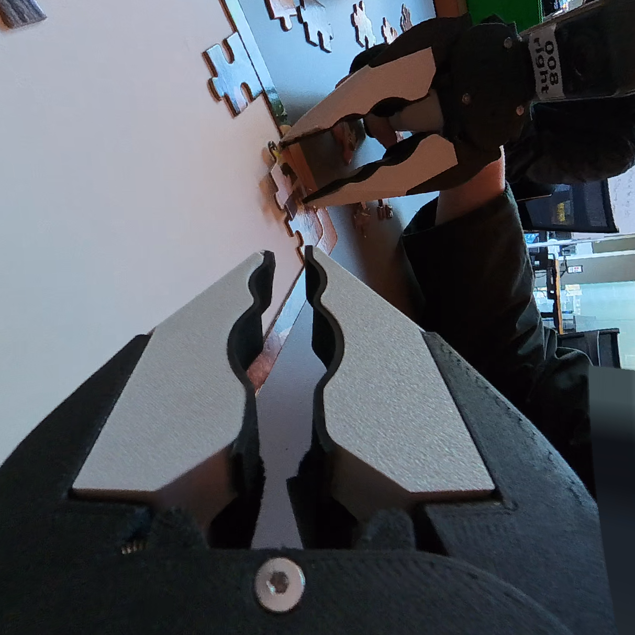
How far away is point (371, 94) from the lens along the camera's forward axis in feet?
0.768

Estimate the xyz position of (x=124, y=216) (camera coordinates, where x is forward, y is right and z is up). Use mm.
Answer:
(147, -71, 38)

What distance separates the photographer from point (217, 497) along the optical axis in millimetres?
73

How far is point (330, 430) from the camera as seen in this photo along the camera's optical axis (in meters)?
0.075

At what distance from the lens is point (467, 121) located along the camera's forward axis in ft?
0.843

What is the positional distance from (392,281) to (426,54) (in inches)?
7.67

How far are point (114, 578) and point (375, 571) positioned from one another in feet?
0.103

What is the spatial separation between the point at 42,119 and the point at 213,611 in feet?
0.461

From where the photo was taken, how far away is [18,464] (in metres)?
0.067

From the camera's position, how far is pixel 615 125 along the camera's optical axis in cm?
100.6

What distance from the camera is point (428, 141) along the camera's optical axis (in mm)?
254

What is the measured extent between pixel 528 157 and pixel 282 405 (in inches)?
44.26

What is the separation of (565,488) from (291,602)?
1.76 inches

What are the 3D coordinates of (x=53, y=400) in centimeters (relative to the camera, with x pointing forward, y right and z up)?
(12.6, -8.1, -2.5)

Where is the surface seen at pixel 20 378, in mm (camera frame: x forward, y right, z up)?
(118, -86, -17)

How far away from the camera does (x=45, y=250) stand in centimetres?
12.3

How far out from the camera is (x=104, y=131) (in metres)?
0.140
